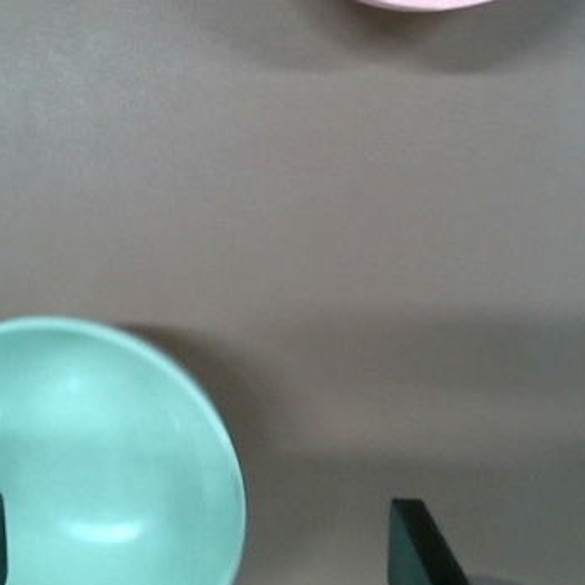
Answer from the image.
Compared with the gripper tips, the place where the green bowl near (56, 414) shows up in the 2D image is higher.
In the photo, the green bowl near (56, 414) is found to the left of the gripper.
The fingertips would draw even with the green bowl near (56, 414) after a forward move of 4.4 in.
